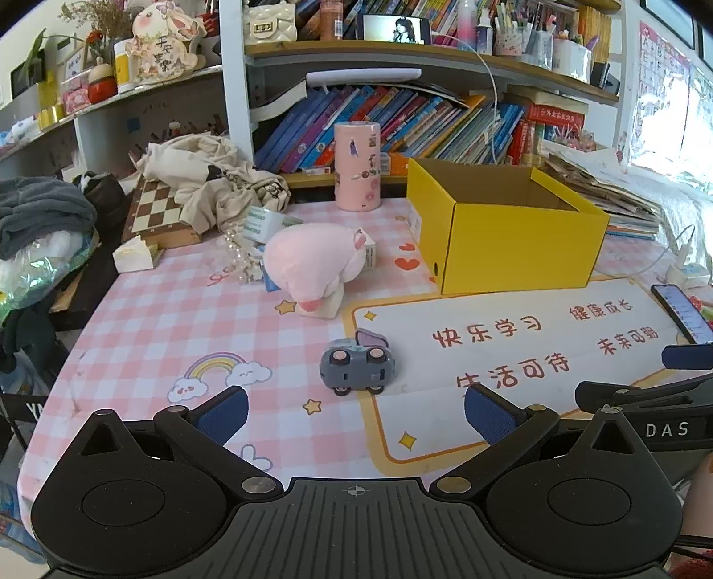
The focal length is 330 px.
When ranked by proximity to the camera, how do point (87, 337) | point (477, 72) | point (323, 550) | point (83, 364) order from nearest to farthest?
1. point (323, 550)
2. point (83, 364)
3. point (87, 337)
4. point (477, 72)

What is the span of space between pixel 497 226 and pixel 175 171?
49.8cm

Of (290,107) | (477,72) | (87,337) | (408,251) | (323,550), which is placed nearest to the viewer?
(323,550)

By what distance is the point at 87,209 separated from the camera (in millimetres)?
420

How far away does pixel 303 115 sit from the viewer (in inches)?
24.70

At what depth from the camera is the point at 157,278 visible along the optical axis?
0.446 meters

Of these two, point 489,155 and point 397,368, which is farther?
point 489,155

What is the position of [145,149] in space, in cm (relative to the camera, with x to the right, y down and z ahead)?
(-57.3, -42.5, 69.0)

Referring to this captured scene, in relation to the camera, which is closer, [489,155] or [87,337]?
[87,337]

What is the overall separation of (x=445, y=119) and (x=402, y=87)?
12.6 centimetres

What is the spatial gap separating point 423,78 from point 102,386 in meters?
0.900

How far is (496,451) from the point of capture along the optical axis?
7.0 cm

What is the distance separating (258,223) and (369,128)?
0.268 m

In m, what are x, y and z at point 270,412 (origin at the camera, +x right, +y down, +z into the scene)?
(-0.076, 0.092, 0.274)

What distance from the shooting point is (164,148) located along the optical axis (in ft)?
1.510

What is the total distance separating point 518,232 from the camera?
35.3 centimetres

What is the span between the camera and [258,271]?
16.05 inches

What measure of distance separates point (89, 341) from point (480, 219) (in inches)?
20.08

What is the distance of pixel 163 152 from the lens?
45.7 centimetres

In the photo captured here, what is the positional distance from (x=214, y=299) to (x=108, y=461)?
0.373 metres

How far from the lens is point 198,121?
2.435ft

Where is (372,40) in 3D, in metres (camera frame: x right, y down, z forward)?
(0.027, -0.512, 0.489)

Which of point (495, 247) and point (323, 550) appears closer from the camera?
point (323, 550)
